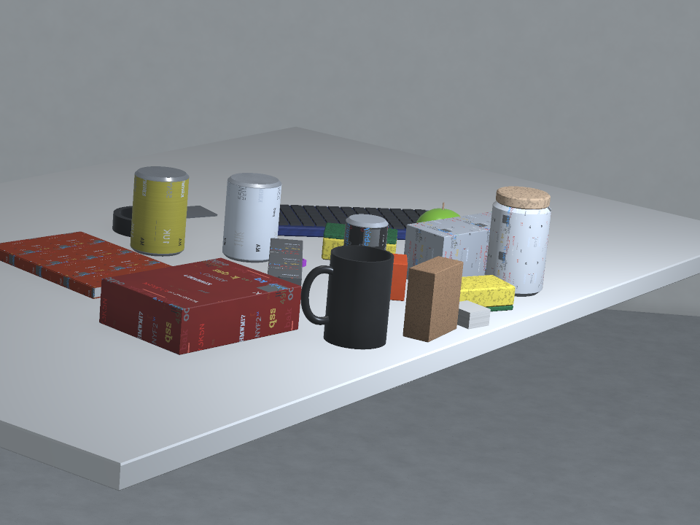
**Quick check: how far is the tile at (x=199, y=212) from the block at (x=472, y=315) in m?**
0.60 m

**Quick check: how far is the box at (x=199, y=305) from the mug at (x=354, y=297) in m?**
0.19 m

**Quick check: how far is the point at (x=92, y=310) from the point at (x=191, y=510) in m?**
1.85 m

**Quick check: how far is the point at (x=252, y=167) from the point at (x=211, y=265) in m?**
0.82 m

